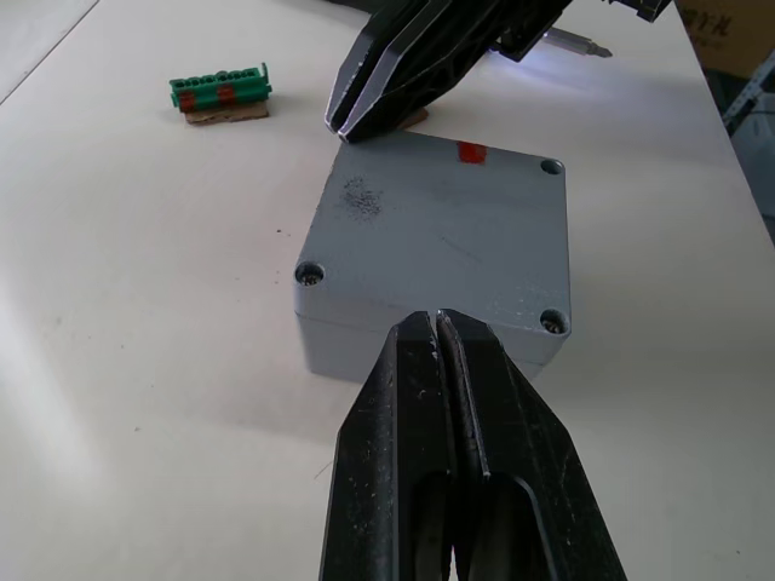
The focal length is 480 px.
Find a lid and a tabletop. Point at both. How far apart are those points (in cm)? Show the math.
Lid: at (442, 230), depth ≈ 14.2 cm
Tabletop: at (147, 315), depth ≈ 18.1 cm
Difference across the image ≈ 11.1 cm
Depth difference = 18.1 − 14.2 = 3.9 cm
Distance = √(difference across the image² + depth difference²) = √(11.1² + 3.9²) = 11.8 cm
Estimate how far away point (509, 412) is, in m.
0.06
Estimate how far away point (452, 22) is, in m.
0.14
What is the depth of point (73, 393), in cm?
16.3
